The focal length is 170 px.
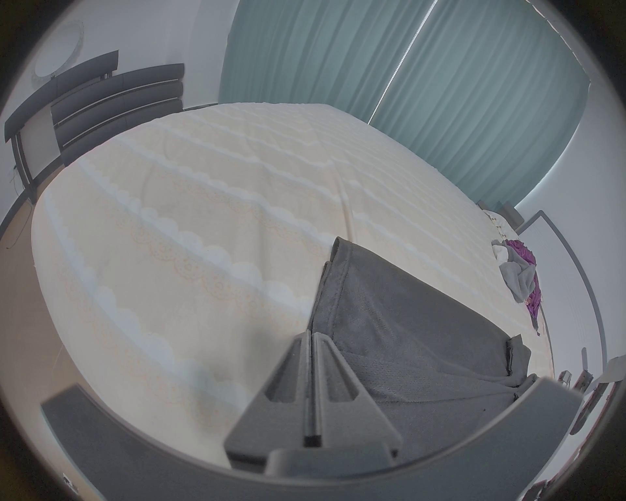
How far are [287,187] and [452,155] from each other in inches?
65.89

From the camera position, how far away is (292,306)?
4.81 inches

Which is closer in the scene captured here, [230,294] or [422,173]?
[230,294]

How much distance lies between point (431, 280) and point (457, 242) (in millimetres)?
223

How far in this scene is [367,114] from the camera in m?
1.124

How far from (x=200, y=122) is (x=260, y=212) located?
0.953ft

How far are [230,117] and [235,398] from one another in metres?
0.472

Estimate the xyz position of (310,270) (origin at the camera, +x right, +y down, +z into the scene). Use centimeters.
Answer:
(-0.2, 1.6, 14.6)

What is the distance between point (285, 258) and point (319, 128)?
0.471 metres

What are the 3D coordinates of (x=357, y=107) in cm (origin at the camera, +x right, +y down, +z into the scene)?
(36.6, -118.7, 110.9)

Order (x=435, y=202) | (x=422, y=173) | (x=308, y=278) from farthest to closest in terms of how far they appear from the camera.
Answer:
(x=422, y=173), (x=435, y=202), (x=308, y=278)

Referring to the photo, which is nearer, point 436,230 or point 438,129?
point 436,230

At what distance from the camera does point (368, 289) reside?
0.141 metres

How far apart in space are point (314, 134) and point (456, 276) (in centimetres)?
42.3

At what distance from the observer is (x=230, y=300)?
10.6 cm

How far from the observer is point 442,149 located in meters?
1.072

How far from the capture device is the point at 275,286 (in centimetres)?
12.6

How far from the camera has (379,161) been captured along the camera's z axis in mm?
420

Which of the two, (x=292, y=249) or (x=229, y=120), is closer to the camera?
(x=292, y=249)

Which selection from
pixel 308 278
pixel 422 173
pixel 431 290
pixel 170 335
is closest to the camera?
pixel 170 335

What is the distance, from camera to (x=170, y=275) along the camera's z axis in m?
0.099

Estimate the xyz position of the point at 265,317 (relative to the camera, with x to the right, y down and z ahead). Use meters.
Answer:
(-0.033, 0.046, 0.111)

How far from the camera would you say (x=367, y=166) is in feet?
1.168
